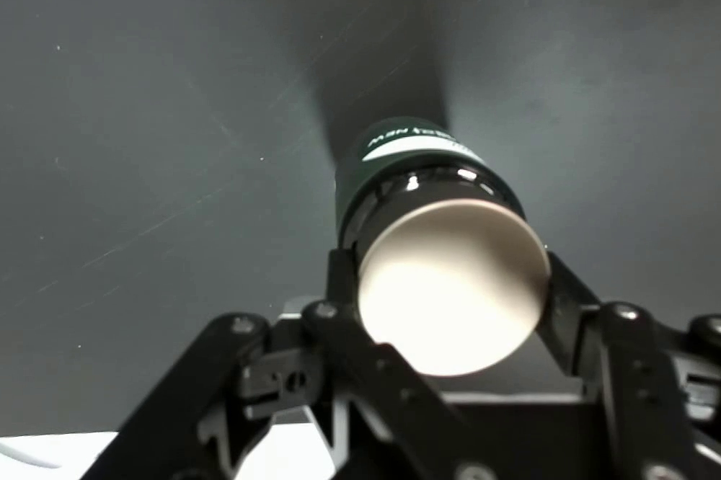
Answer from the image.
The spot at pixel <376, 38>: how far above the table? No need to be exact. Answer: 0 mm
